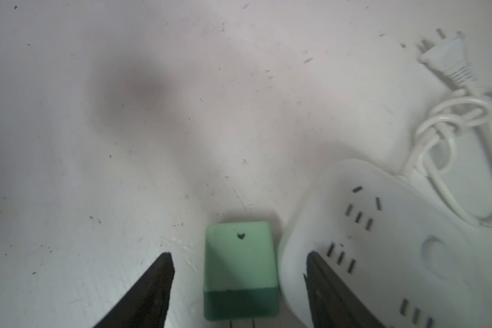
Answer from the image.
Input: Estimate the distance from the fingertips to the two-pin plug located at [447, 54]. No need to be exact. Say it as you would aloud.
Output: ten inches
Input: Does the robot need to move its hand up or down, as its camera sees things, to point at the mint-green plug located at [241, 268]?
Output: down
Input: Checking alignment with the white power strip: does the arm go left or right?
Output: right
